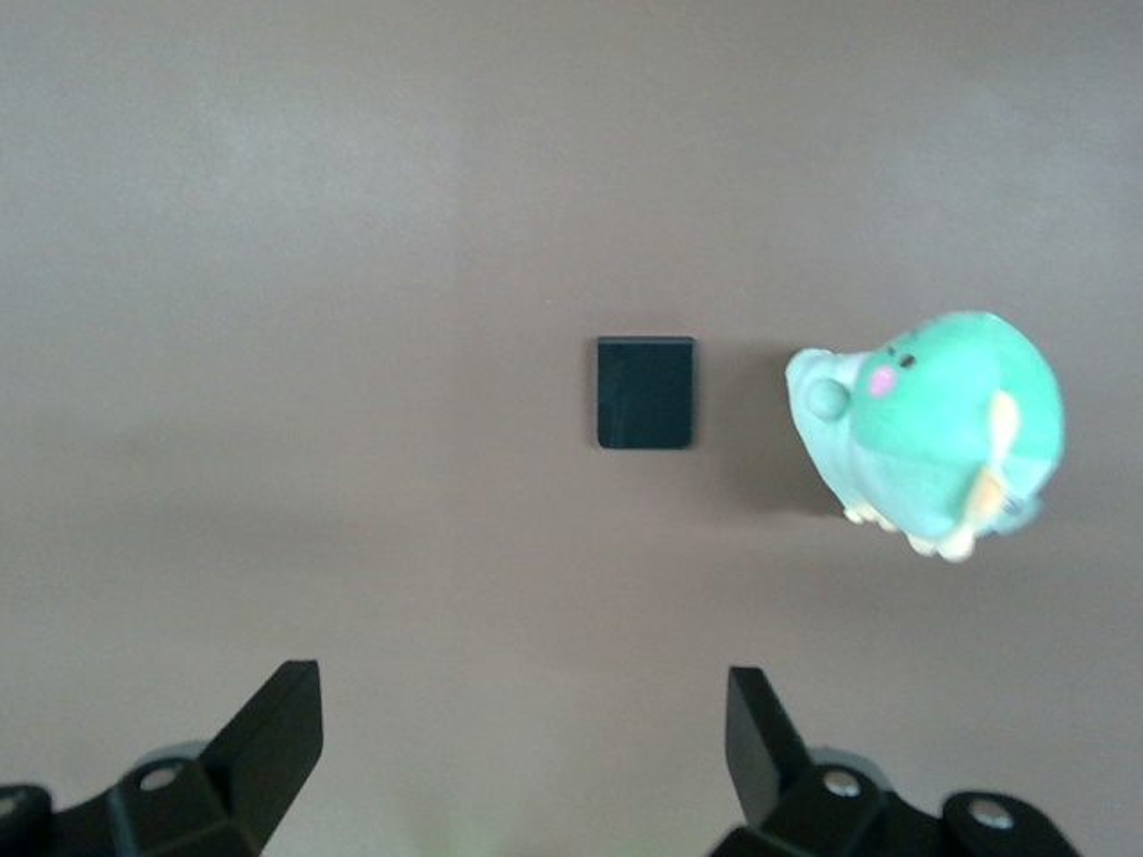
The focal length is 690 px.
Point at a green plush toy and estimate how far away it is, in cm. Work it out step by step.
Location: (931, 429)
Edges: (909, 333), (964, 557)
Span in the image = √((964 - 909)² + (557 - 333)²) = 231 px
Actual span ≈ 12.3 cm
Distance = focal length · actual span / span in the image = 690 · 12.3 / 231 = 36.7 cm
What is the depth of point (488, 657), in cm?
58.1
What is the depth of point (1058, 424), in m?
0.35
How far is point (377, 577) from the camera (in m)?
0.57
